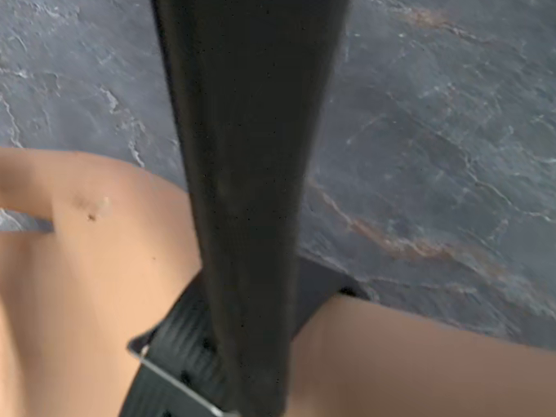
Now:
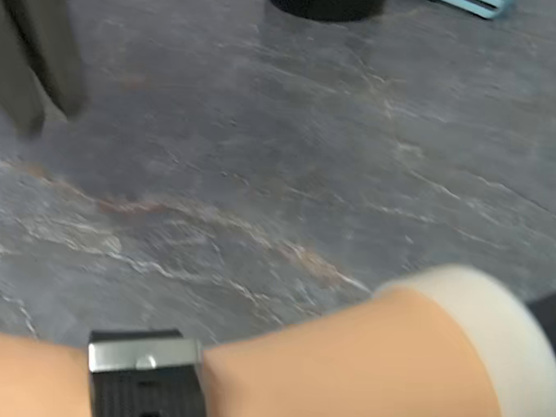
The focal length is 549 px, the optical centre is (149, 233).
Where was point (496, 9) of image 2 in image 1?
out of view
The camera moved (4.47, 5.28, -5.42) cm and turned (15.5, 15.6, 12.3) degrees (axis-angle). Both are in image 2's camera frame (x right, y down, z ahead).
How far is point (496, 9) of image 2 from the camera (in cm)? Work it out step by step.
In image 1: out of view, so can't triangulate
Estimated depth ≈ 39.8 cm
